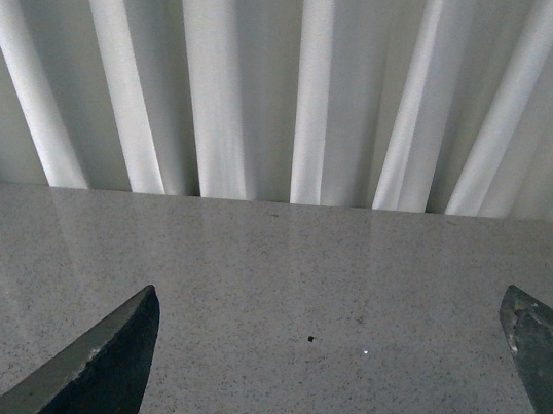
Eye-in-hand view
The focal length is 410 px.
Relative to the camera, point <183, 198> sits at a depth of 0.69 metres.
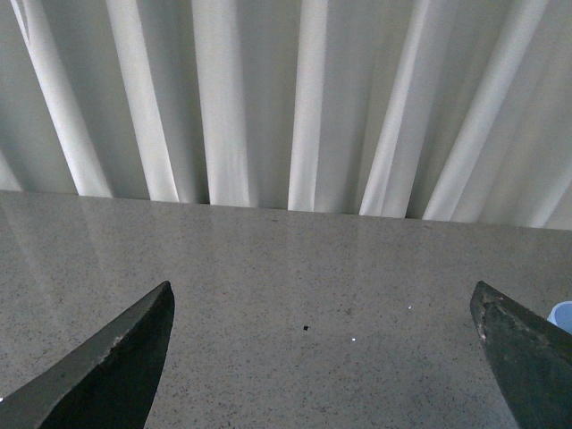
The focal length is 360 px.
Relative to the camera, point <469, 85> sits at a depth of 0.54 metres.
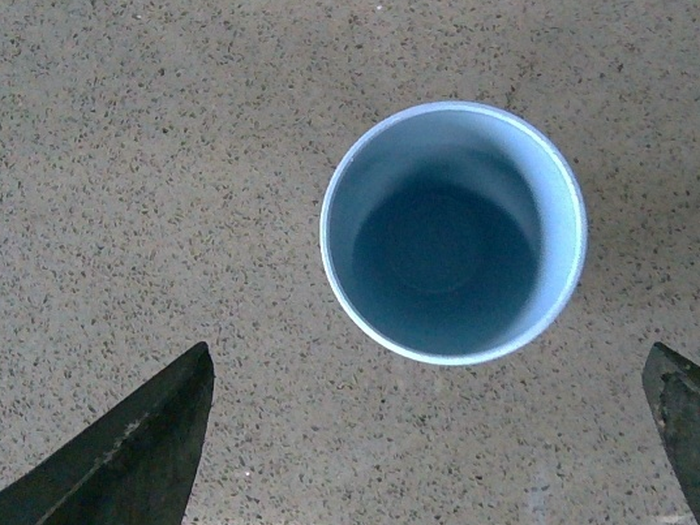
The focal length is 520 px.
Relative to the camera, point <404, 495> sits at a depth of 0.25 metres.
